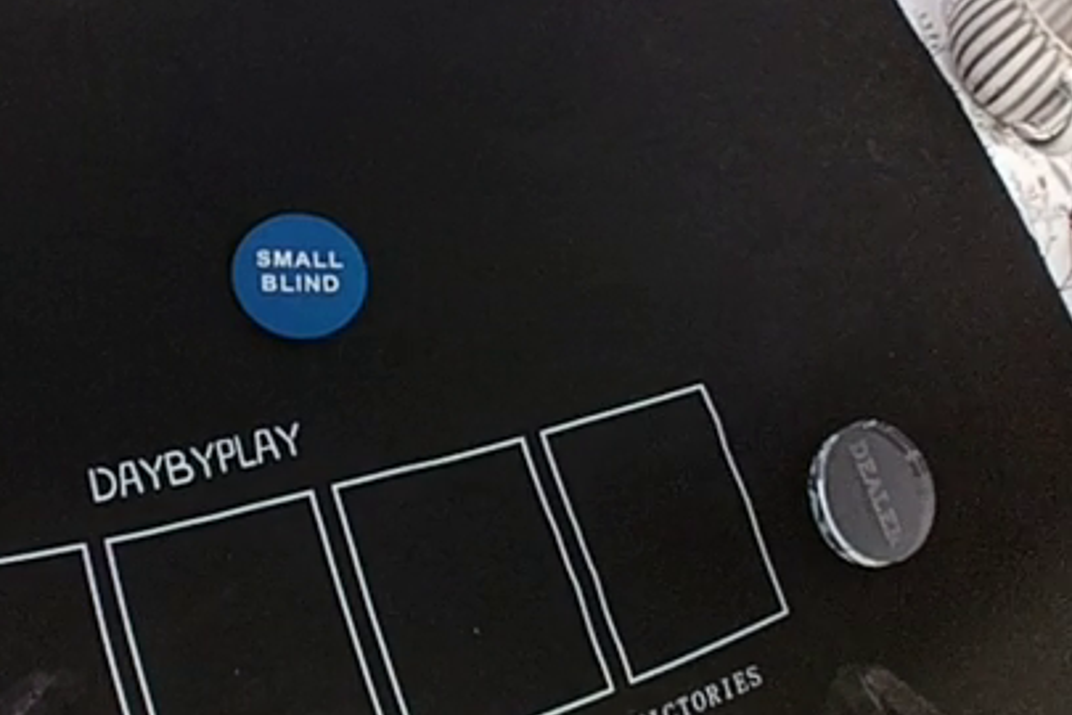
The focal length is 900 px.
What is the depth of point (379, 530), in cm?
28.8
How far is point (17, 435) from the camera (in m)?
0.272
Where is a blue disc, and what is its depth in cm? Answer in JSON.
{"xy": [300, 274], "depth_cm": 32.0}
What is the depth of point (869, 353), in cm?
36.6
